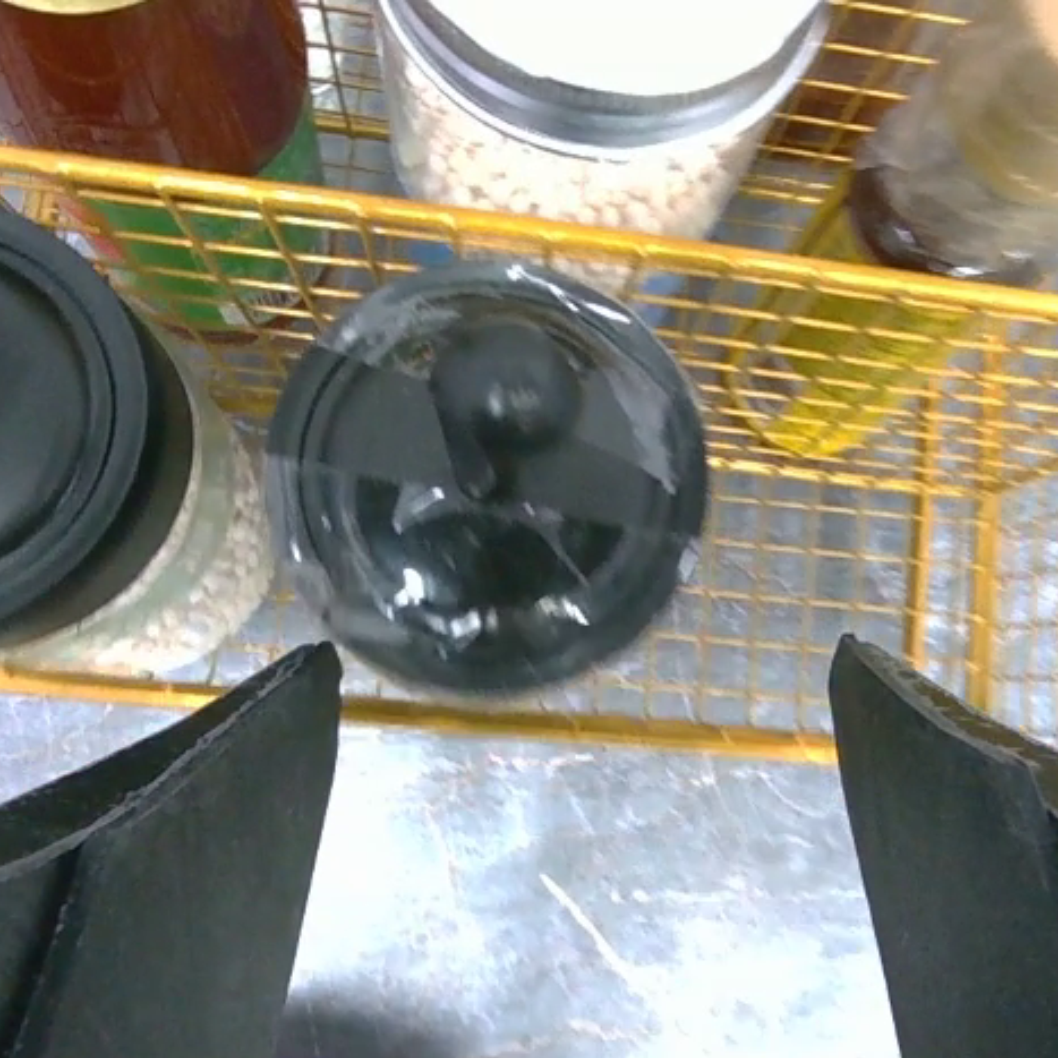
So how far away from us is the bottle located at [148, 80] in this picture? 5.4in
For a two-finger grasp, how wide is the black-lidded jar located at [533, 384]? 2.3in
